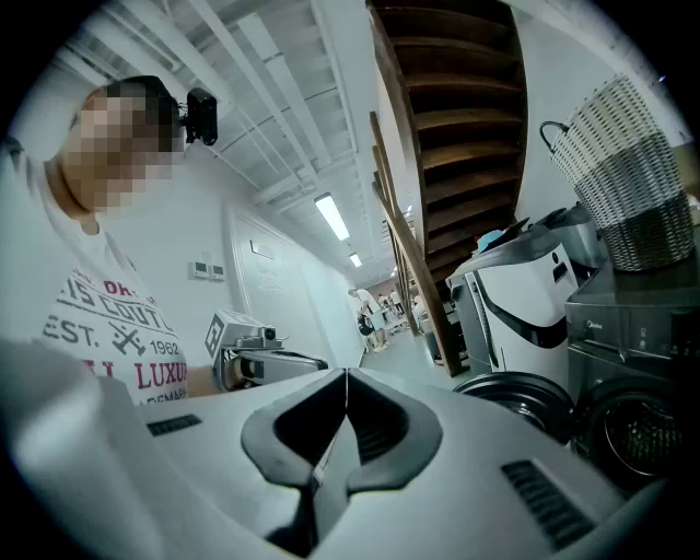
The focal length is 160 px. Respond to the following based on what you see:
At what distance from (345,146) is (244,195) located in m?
1.059

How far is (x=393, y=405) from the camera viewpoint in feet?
0.219

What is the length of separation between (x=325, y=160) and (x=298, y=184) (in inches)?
13.41

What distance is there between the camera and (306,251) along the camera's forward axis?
7.425 ft

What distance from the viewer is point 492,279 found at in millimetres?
618

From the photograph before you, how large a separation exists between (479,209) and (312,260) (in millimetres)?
2133

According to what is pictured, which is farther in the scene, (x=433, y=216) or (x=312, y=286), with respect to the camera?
(x=312, y=286)

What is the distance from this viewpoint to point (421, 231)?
1.357 metres

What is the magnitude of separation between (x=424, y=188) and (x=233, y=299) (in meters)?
1.452

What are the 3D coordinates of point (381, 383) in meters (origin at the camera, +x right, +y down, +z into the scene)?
(0.017, 0.056, 0.084)

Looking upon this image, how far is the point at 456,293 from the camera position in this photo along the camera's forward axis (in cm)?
93.5

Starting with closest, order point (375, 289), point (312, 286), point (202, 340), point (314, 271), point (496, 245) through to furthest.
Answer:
point (202, 340) < point (496, 245) < point (312, 286) < point (314, 271) < point (375, 289)

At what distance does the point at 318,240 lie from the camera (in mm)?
2956

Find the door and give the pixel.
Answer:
[514, 395]

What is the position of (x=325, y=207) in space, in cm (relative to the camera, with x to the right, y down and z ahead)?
(-29.1, -89.8, 178.8)

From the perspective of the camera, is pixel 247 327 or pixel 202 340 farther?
pixel 202 340

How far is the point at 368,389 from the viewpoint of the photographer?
0.085m

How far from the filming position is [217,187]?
0.888m
